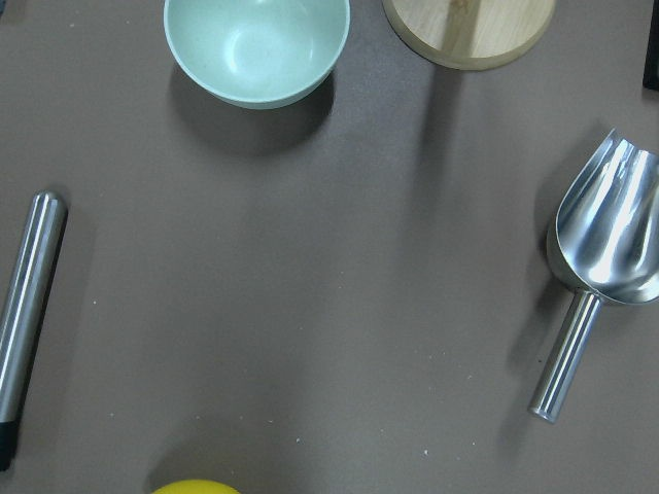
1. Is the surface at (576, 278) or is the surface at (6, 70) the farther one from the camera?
the surface at (6, 70)
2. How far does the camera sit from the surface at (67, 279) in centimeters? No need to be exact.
37 cm
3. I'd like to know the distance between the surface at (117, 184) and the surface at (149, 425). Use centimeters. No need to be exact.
19 cm
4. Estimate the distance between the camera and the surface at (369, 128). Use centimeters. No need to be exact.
39 cm
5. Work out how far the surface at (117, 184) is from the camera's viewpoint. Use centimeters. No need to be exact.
38 cm
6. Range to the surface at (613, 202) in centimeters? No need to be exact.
37 cm
